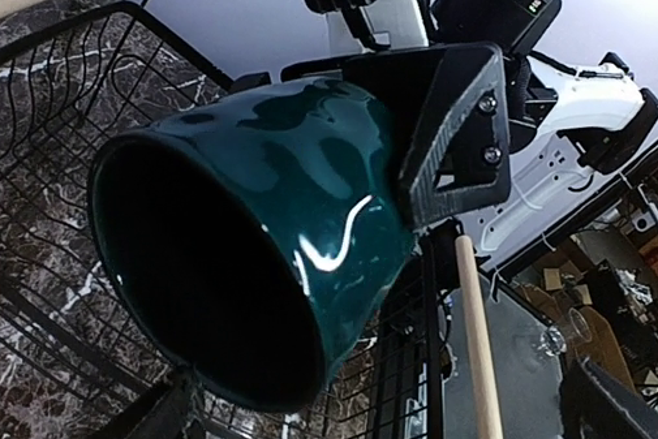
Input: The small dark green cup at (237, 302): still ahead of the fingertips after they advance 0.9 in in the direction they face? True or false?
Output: true
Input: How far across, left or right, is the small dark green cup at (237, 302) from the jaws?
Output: 5 cm left
